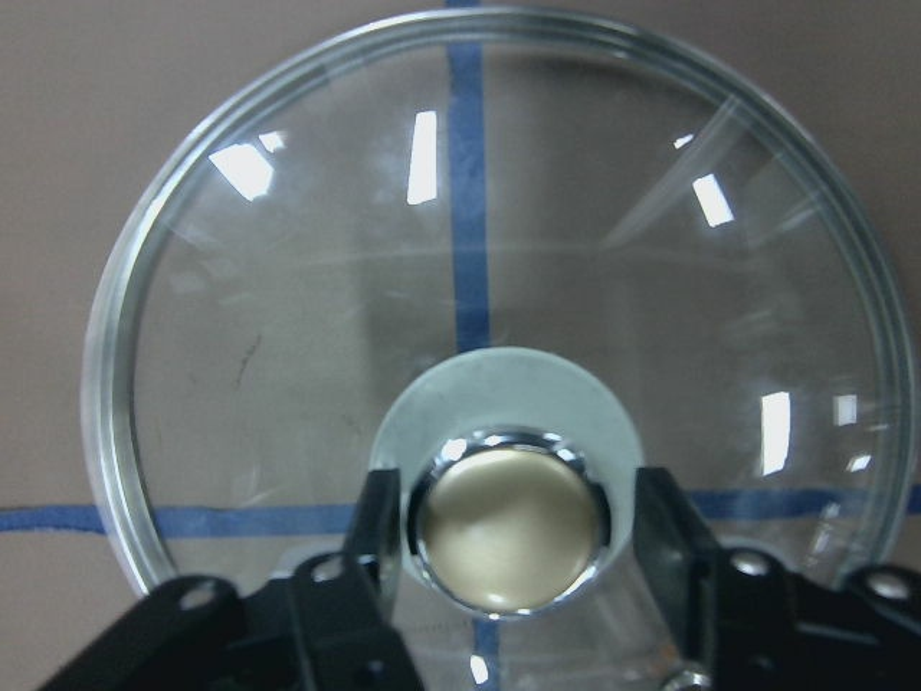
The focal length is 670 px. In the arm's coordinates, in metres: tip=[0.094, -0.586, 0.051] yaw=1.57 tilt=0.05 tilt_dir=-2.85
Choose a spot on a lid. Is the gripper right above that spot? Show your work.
Lid: at (446, 183)
Going straight down, the gripper lands at: (520, 506)
Gap right in the image ≈ -0.019 m
Gap up in the image ≈ 0.078 m
Image right, in the arm's axes = (cos(yaw), sin(yaw)) = (cos(1.57), sin(1.57)) = (0.001, 1.000)
Image up, in the arm's axes = (-sin(yaw), cos(yaw)) = (-1.000, 0.001)
Move = gap right · image right + gap up · image up = -0.019 · (0.001, 1.000) + 0.078 · (-1.000, 0.001) = (-0.078, -0.019) m
New position = tip + move = (0.094, -0.586) + (-0.078, -0.019) = (0.016, -0.605) m
Distance to move = √((-0.078)² + (-0.019)²) = 0.080 m
Lined up (within 0.02 m)? 0.080 ≥ 0.02, so no
